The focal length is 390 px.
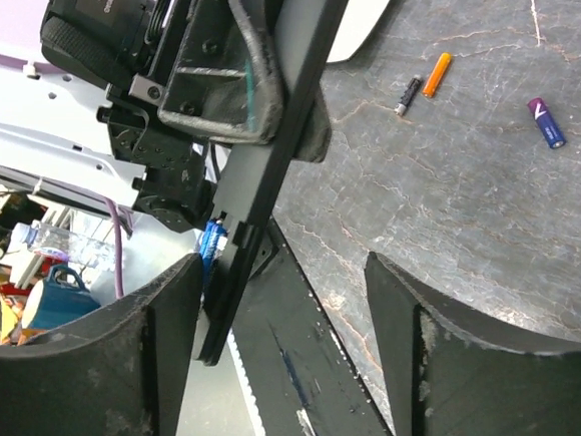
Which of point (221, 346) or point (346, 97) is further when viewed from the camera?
point (346, 97)

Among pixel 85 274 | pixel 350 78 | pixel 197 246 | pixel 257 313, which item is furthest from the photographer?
pixel 85 274

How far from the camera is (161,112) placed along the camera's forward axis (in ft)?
0.574

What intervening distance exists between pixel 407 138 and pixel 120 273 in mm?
321

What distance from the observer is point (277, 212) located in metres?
0.479

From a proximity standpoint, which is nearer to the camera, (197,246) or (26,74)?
(26,74)

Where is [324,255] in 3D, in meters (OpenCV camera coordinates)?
(0.034, 0.038, 0.403)

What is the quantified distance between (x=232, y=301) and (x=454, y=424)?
0.084 meters

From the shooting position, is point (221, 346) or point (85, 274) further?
point (85, 274)

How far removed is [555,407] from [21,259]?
1.481 metres

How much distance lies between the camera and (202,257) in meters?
0.151

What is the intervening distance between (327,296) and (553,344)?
0.321 meters

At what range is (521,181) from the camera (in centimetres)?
28.9

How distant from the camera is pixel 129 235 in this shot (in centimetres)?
77.7

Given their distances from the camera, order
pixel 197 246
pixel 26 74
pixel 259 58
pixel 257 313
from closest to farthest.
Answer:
pixel 259 58
pixel 26 74
pixel 257 313
pixel 197 246

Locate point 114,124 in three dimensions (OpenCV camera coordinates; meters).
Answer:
(-0.133, -0.070, 0.293)

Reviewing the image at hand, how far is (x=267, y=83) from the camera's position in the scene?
0.417 ft

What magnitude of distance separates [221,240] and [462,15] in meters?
0.367

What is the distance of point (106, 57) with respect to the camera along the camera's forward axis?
0.239 meters

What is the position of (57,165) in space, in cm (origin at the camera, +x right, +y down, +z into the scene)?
(-22.5, -5.0, 37.4)

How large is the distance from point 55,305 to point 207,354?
675 mm

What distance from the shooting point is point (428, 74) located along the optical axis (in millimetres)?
386

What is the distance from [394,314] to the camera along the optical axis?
11.2cm
